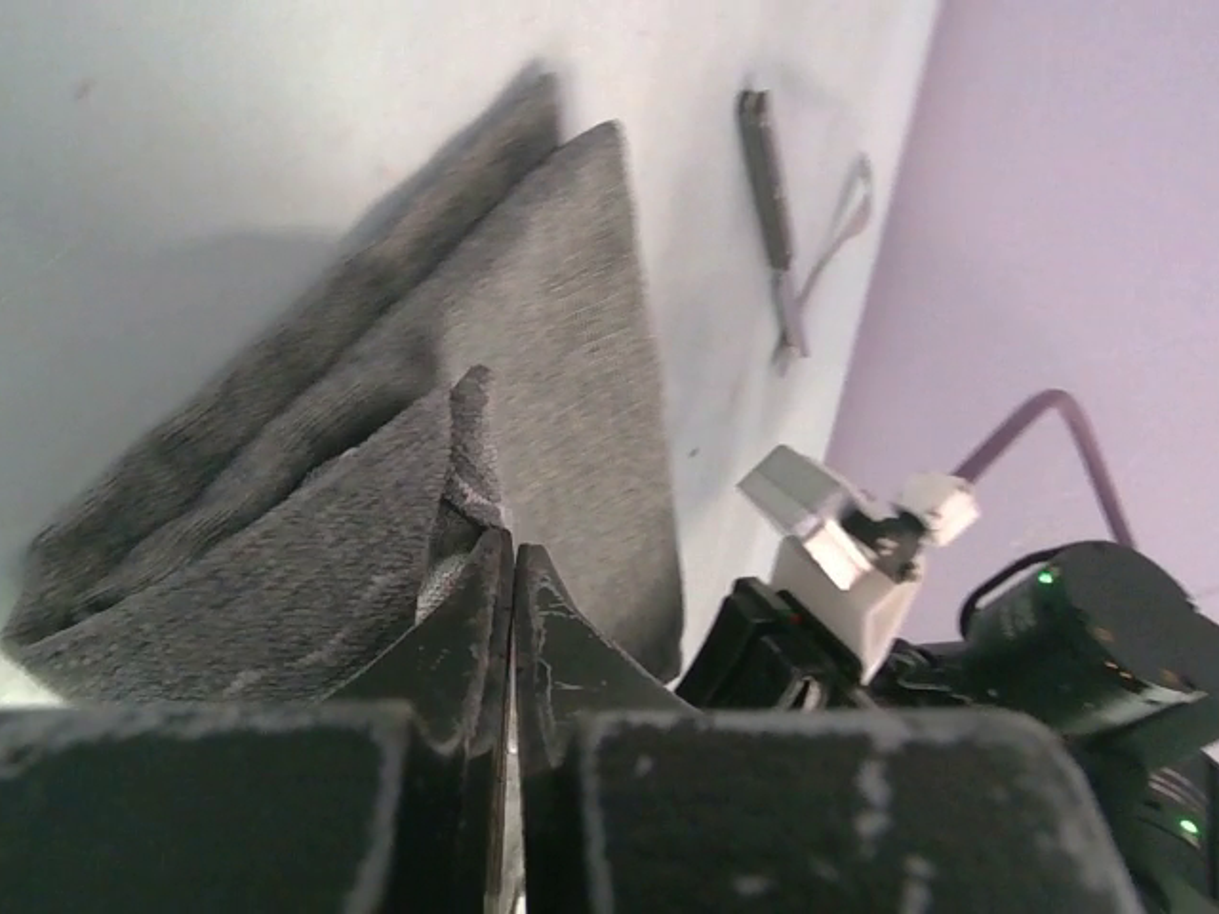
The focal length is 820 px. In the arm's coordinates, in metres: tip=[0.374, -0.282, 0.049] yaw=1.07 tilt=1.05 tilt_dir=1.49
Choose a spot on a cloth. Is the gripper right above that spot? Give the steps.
Cloth: pixel (439, 410)
Spot straight below the gripper: (346, 495)
Gap right in the image ≈ 0.001 m
Gap up in the image ≈ 0.026 m
Image right, in the arm's axes = (cos(yaw), sin(yaw)) = (cos(1.07), sin(1.07)) = (0.480, 0.877)
Image up, in the arm's axes = (-sin(yaw), cos(yaw)) = (-0.877, 0.480)
Move = gap right × image right + gap up × image up = 0.001 × (0.480, 0.877) + 0.026 × (-0.877, 0.480) = (-0.022, 0.013) m
New position = tip + move = (0.374, -0.282) + (-0.022, 0.013) = (0.352, -0.269) m
Length of the move = √((-0.022)² + 0.013²) = 0.026 m
Lined up (within 0.02 m)? 0.026 ≥ 0.02, so no
